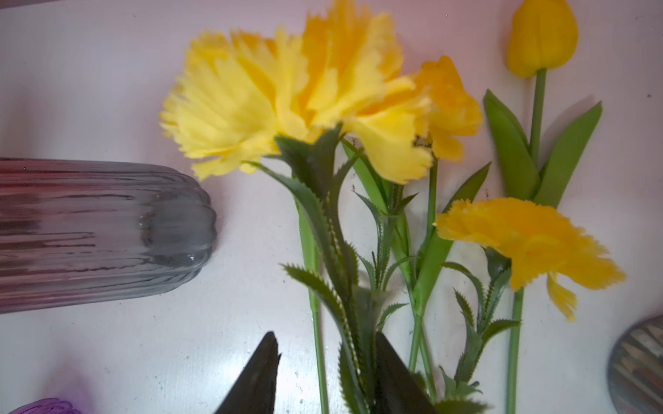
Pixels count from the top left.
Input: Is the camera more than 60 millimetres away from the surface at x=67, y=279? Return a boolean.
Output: True
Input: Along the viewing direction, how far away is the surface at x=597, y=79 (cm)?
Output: 17 centimetres
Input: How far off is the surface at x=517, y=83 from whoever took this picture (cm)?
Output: 18 centimetres
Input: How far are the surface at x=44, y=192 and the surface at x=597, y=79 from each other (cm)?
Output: 34 centimetres
